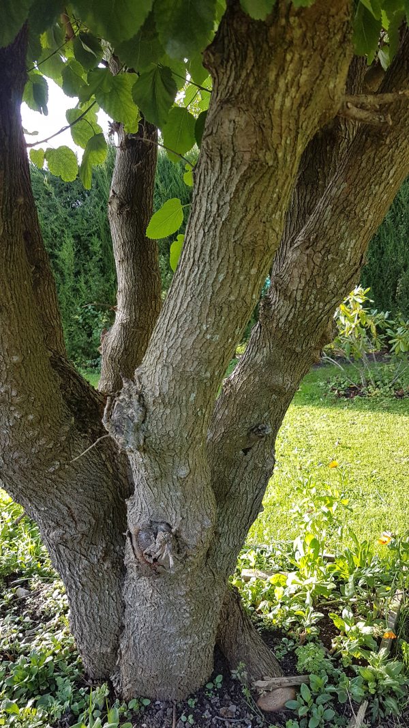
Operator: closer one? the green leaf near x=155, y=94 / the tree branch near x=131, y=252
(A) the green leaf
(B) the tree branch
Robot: (A)
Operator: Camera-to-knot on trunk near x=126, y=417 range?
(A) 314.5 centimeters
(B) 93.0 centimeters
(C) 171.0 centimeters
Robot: (B)
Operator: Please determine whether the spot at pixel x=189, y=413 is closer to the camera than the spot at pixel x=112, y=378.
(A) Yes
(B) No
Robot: (A)
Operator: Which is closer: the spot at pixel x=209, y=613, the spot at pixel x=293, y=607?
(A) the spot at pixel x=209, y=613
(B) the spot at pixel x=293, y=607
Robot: (A)
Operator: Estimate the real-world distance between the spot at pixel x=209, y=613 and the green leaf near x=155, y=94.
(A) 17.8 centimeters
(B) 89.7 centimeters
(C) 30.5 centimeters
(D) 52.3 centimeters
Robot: (B)
